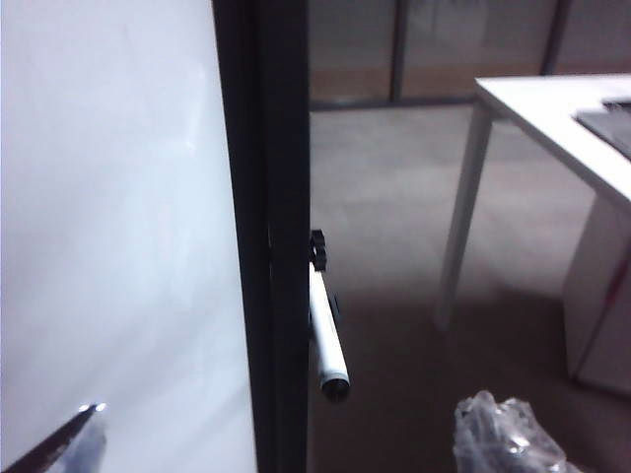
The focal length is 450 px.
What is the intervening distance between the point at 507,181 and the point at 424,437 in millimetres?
1470

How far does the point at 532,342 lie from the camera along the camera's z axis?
1406 millimetres

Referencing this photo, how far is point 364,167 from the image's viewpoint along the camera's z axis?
2.35m

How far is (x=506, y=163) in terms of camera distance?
93.65 inches

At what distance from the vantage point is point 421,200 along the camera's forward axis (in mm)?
2076

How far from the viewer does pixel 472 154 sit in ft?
3.50

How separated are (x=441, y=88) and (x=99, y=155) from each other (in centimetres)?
306.8

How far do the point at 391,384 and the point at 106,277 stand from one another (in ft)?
3.81

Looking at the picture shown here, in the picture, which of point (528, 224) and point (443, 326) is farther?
point (528, 224)

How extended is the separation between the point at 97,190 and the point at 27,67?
58 millimetres

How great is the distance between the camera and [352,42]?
2753 millimetres

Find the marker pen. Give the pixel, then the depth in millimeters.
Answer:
(326, 336), 264 millimeters

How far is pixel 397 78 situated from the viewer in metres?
2.91

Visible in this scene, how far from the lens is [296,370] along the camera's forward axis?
0.922 ft

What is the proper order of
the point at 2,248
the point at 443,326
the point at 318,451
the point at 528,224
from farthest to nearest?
the point at 528,224 > the point at 443,326 > the point at 318,451 > the point at 2,248

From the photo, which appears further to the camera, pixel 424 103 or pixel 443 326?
pixel 424 103

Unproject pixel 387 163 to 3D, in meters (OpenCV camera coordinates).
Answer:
(0.357, -0.385, 2.393)

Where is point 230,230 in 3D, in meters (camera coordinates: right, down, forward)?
(-0.048, -0.003, 0.235)
